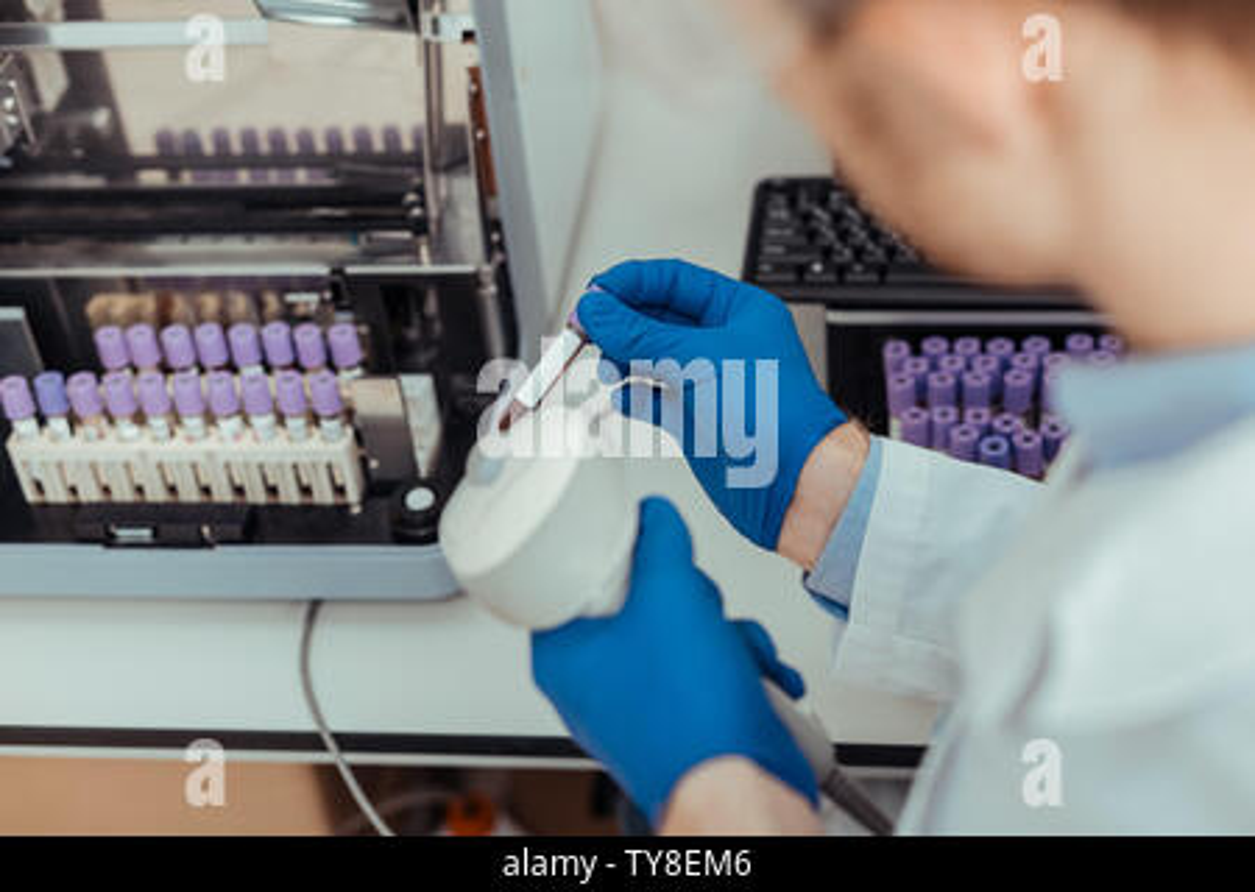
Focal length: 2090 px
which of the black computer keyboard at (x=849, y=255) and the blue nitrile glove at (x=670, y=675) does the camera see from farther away the black computer keyboard
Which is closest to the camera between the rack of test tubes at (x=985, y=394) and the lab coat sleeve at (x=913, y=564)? the lab coat sleeve
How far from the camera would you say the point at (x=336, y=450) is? 127.5 cm
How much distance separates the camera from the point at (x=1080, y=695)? 84.6 cm
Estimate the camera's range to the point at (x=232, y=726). 120.3 cm
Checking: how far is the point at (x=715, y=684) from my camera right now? 99.1 cm
